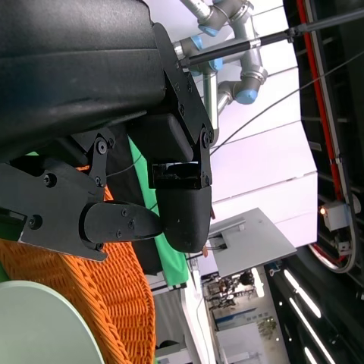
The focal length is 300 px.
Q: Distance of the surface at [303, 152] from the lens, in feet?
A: The camera is 6.9 feet from the surface at [303, 152].
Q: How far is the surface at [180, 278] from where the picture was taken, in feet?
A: Depth: 3.3 feet.
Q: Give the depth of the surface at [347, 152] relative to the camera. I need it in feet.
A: I'd estimate 12.8 feet.
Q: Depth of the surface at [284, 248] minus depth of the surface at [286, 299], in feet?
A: -12.9 feet, approximately.
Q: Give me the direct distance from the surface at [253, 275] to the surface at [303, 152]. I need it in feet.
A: They're about 11.4 feet apart.
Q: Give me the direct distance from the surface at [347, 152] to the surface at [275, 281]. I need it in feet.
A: Just about 8.5 feet.
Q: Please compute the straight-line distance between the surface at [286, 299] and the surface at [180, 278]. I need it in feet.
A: My estimate is 16.5 feet.
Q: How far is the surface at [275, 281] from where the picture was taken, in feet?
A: That's 17.3 feet.
